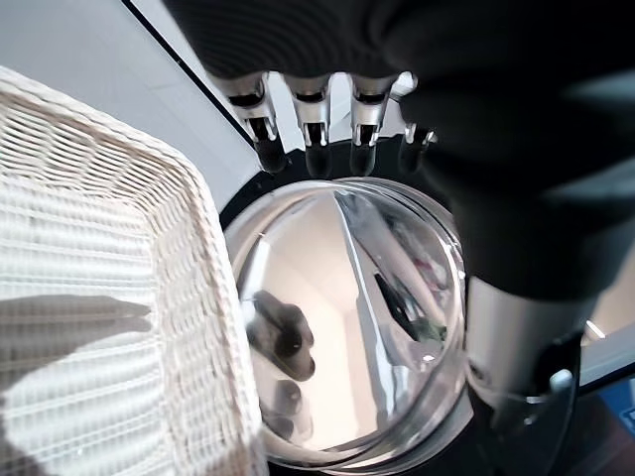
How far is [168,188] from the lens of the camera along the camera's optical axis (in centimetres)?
30.9

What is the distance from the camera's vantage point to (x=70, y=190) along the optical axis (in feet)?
0.860

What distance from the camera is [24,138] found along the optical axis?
219 mm

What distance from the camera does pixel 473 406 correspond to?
0.096m

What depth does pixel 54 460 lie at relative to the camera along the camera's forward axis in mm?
189

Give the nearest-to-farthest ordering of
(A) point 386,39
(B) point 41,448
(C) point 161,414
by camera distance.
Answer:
1. (A) point 386,39
2. (B) point 41,448
3. (C) point 161,414

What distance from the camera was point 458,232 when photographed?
72 mm

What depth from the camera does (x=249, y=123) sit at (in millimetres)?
134

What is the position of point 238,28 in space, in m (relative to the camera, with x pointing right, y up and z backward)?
(-0.019, 0.051, -0.070)

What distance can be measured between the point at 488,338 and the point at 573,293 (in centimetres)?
2.2

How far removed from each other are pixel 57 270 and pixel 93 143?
0.334 ft

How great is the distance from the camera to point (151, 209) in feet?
1.027

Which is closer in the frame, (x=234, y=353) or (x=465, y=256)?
(x=465, y=256)

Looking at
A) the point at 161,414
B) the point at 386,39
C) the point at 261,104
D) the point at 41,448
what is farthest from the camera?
the point at 161,414

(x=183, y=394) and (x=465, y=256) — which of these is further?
(x=183, y=394)

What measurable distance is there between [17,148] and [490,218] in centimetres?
30.6

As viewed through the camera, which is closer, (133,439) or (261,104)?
(261,104)

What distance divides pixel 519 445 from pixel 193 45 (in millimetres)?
308

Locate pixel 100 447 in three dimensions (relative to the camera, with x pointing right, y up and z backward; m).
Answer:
(-0.150, -0.129, -0.210)

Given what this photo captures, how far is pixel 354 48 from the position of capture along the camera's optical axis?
68 millimetres

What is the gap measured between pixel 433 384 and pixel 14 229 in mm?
346

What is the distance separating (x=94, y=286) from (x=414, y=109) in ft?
0.923

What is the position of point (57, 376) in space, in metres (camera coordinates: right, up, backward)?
(-0.178, -0.080, -0.208)
